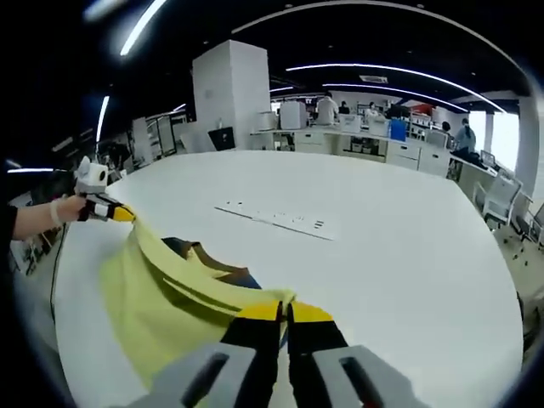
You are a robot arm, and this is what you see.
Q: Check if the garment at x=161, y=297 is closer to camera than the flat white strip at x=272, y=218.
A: yes
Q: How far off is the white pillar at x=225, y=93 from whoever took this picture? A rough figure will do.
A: 221 centimeters
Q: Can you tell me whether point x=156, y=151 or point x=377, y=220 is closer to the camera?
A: point x=377, y=220
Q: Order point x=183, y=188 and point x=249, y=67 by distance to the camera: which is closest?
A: point x=183, y=188
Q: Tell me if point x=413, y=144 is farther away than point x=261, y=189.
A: yes
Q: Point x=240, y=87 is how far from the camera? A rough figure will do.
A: 224 centimeters
